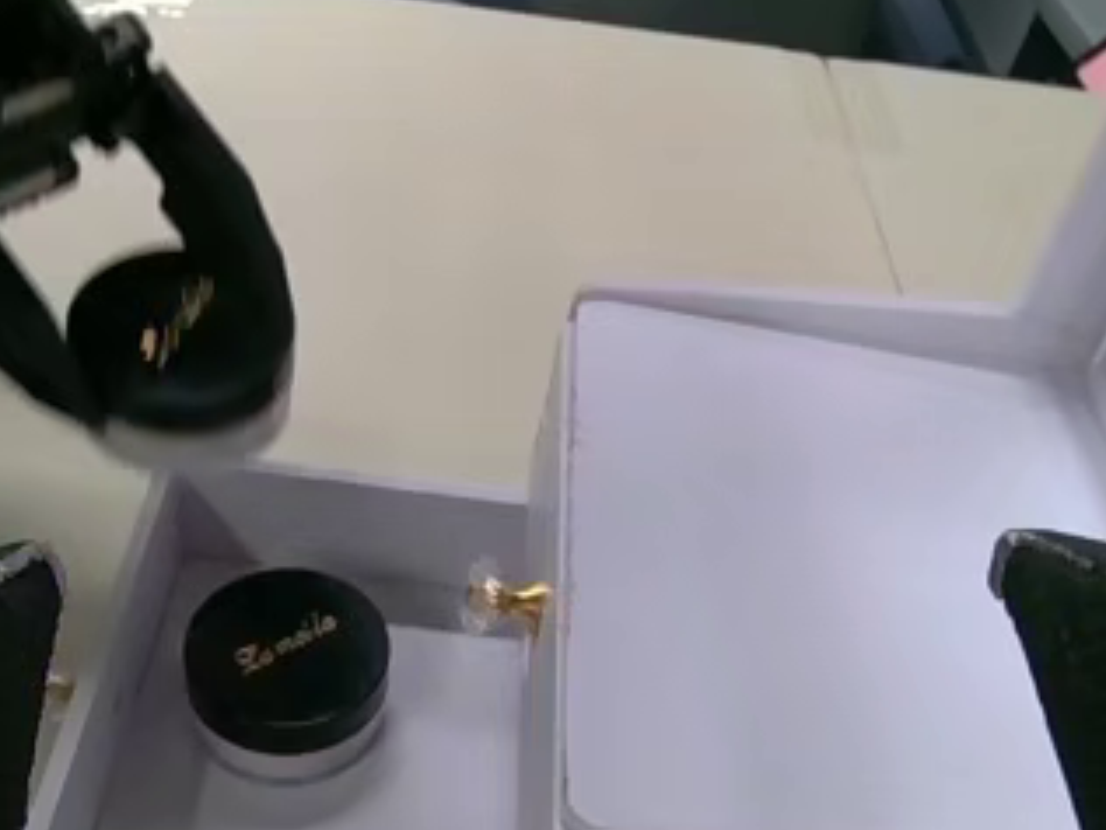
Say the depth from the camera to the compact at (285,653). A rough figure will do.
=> 35 cm from the camera.
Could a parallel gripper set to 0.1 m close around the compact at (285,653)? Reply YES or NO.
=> YES
